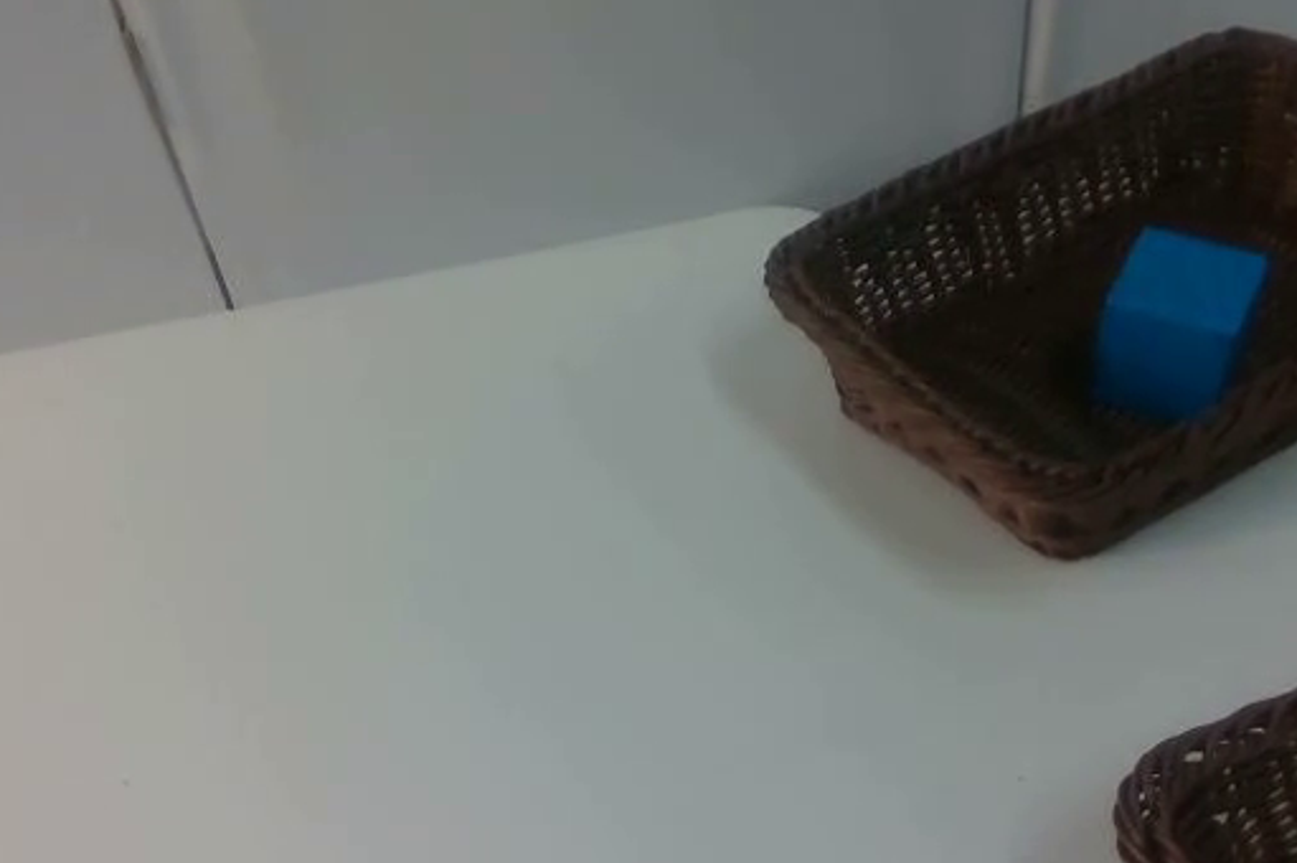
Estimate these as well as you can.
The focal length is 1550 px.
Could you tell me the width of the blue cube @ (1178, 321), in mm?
Approximately 53 mm.
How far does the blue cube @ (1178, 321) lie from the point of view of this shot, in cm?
Approximately 58.3 cm.
